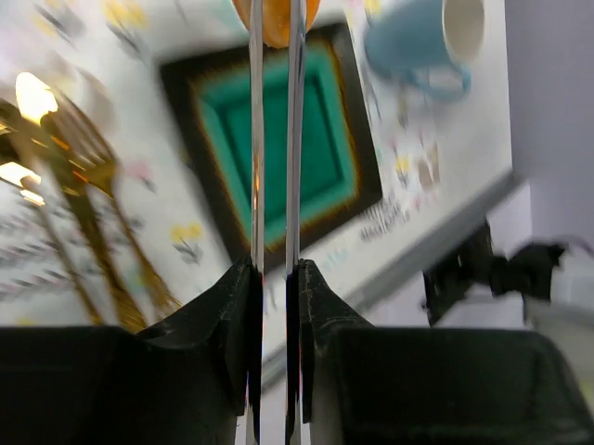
Check whether the point at (x=379, y=86) lies at a greater depth than the point at (x=472, y=311). Answer in JSON.
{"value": false}
Check whether the point at (x=412, y=15) lies at a greater depth than the point at (x=420, y=172). Answer in JSON.
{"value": false}
Check whether the point at (x=266, y=343) lies at a greater depth than the point at (x=417, y=227). Answer in JSON.
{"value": false}
Find the depth of the point at (x=376, y=260). (Unit: inches) Answer in JSON.
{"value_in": 19.2}
Next, the distance between the point at (x=376, y=260) and the point at (x=266, y=343). (Unit: inches) Answer in JSON.
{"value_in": 7.4}
